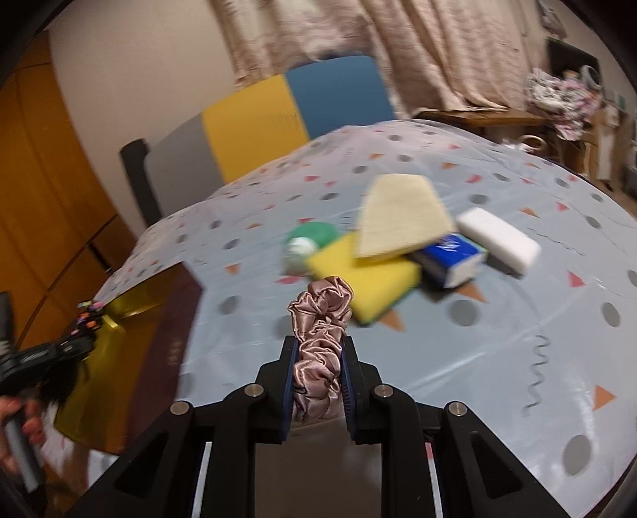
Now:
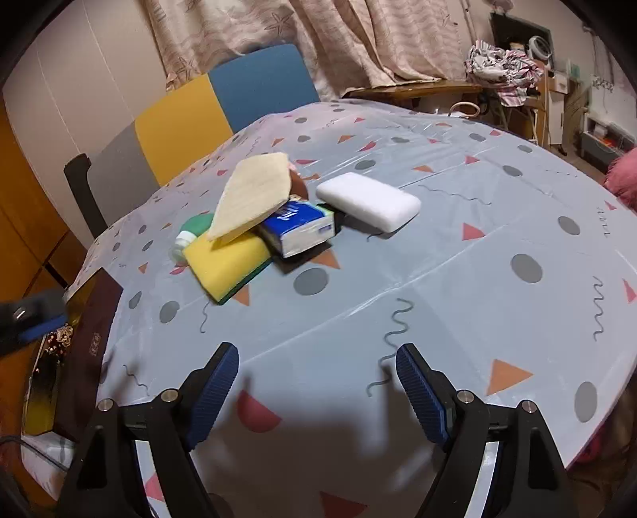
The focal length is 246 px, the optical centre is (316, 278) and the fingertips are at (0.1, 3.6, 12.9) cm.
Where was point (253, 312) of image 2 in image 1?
[409, 337]
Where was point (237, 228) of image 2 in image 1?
[394, 251]
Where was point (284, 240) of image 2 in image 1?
[450, 271]
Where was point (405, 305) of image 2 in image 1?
[543, 341]
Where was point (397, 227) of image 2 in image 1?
[527, 269]
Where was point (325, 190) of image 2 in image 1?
[468, 224]
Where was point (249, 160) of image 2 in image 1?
[389, 179]
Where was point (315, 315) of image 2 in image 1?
[475, 345]
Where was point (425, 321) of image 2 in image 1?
[558, 354]
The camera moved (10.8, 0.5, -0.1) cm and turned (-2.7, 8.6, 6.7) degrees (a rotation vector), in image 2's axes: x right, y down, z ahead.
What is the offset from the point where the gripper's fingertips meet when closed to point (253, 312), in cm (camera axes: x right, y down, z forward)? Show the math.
In image 1: (409, 337)
Lens distortion: too large to triangulate
Depth ≈ 20.4 cm
Right of the camera ≈ -5.4 cm
Down from the camera ≈ 2.9 cm
Offset = (right, down, depth) - fingertips = (-5.4, 2.9, 20.4) - (0.1, 3.6, 12.9) = (-5.5, -0.7, 7.5) cm
If I closed now, would that point be between the fingertips? no
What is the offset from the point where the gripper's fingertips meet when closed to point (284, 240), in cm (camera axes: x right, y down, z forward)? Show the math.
In image 1: (450, 271)
Lens distortion: too large to triangulate
Depth ≈ 19.4 cm
Right of the camera = (x - centre x) × depth / focal length = (284 - 316) × 19.4 / 246 = -2.5 cm
Down from the camera = (y - centre y) × depth / focal length = (240 - 278) × 19.4 / 246 = -3.0 cm
Offset = (right, down, depth) - fingertips = (-2.5, -3.0, 19.4) - (0.1, 3.6, 12.9) = (-2.6, -6.6, 6.5) cm
If I closed now, would that point be between the fingertips? no
